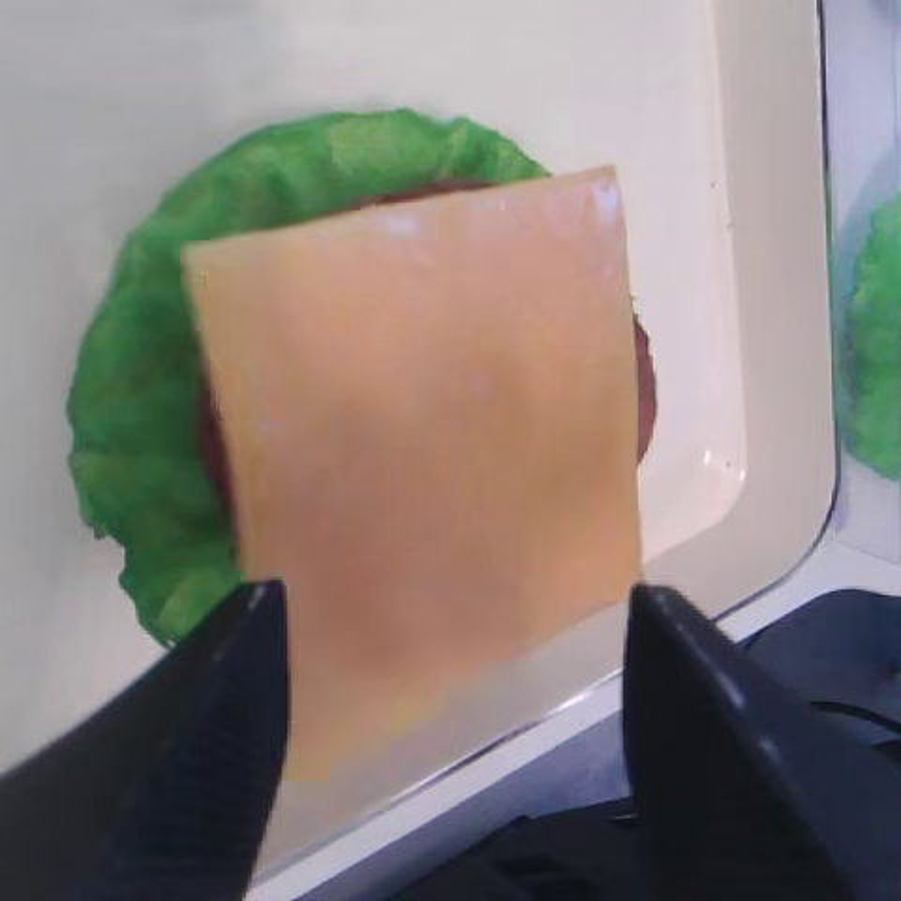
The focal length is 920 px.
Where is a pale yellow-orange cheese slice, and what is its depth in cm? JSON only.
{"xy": [423, 357], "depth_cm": 15.4}
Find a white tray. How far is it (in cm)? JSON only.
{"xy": [23, 130], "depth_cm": 16.2}
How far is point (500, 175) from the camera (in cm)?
17.9
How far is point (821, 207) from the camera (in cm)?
23.4
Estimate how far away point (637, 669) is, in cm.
11.3
